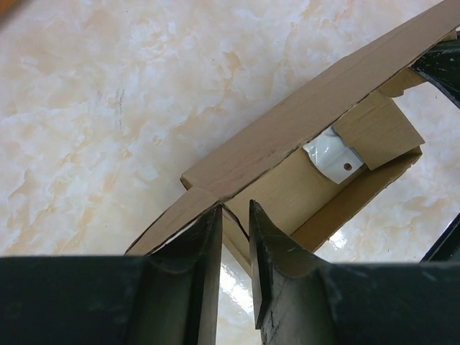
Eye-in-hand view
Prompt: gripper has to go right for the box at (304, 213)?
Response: yep

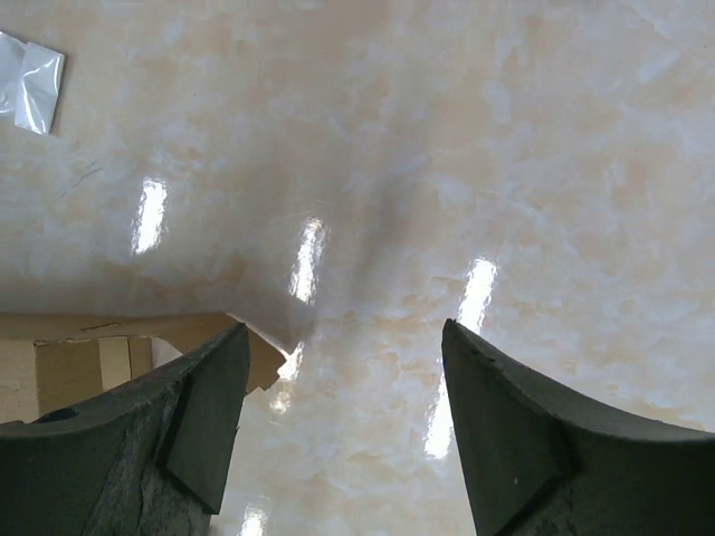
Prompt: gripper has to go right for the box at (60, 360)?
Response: nope

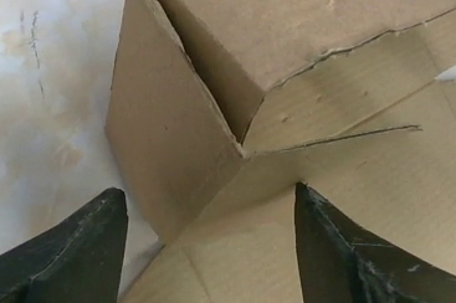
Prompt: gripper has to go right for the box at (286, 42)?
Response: yep

